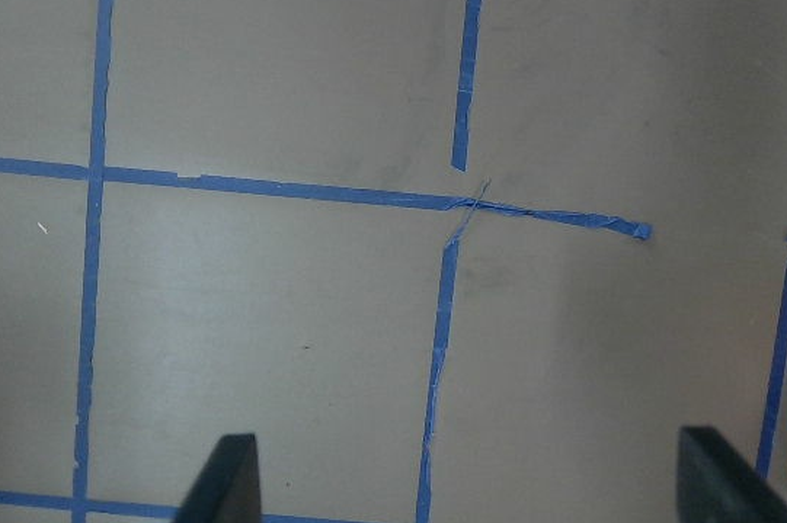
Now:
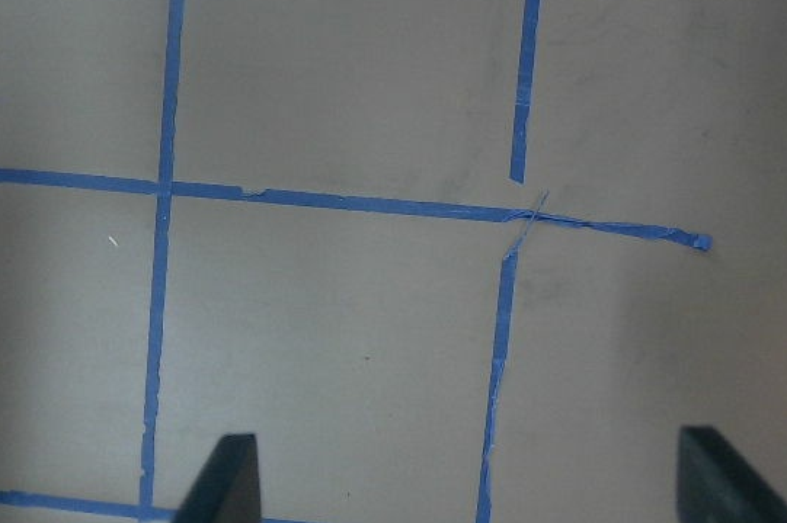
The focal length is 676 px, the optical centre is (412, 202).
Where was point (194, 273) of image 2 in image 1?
[127, 261]
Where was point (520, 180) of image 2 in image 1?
[461, 168]
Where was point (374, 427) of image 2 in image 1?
[314, 417]
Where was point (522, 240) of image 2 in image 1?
[464, 228]
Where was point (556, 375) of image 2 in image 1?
[497, 364]
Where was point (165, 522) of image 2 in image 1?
[99, 514]
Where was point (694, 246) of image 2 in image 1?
[634, 235]
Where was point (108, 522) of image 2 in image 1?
[40, 515]
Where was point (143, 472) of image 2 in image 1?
[76, 464]
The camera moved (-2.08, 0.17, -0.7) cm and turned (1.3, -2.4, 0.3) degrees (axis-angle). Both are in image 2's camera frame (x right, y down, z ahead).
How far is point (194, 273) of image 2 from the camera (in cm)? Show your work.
Match in image 1: (127, 261)
Lens distortion: small
Corrected for the turn = (127, 261) rotated by (-1.3, 2.4, -0.3) degrees = (160, 277)
Parallax in x = 160 - 194 = -34 px
Pixels from centre = 160 - 412 = -252 px
Depth = (focal length * move right - pixels from centre * move ahead) / parallax = (676 * (-2.08) - (-252) * (-0.7)) / (-34) = (-1406.08 - 176.4) / (-34) = -1582.48 / (-34) = 46.5 cm
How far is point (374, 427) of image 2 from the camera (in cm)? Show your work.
Match in image 1: (314, 417)
Lens distortion: small
Corrected for the turn = (314, 417) rotated by (-1.3, 2.4, -0.3) degrees = (343, 433)
Parallax in x = 343 - 374 = -31 px
Pixels from centre = 343 - 412 = -69 px
Depth = (focal length * move right - pixels from centre * move ahead) / parallax = (676 * (-2.08) - (-69) * (-0.7)) / (-31) = (-1406.08 - 48.3) / (-31) = -1454.38 / (-31) = 46.9 cm
